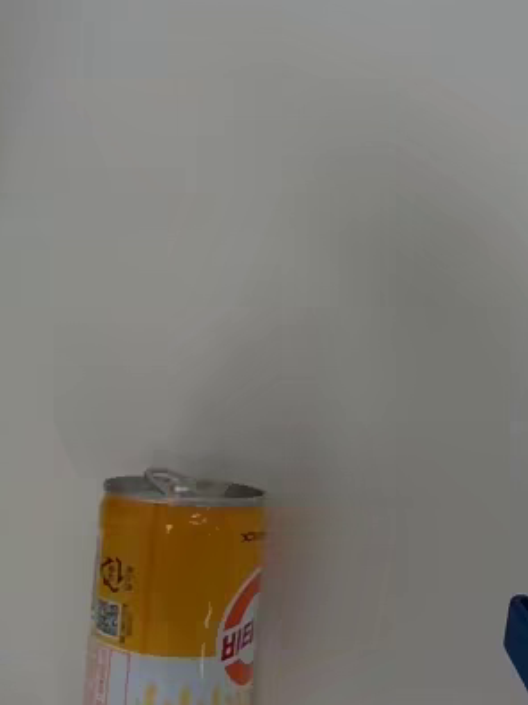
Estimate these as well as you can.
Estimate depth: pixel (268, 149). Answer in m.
Approximately 0.253 metres
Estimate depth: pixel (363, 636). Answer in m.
Approximately 0.217 metres
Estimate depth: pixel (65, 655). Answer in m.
Approximately 0.268 metres
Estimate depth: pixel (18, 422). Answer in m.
Approximately 0.291 metres
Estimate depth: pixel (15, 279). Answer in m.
Approximately 0.301 metres
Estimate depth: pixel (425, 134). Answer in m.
Approximately 0.228 metres
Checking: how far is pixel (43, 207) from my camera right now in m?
Approximately 0.298 metres
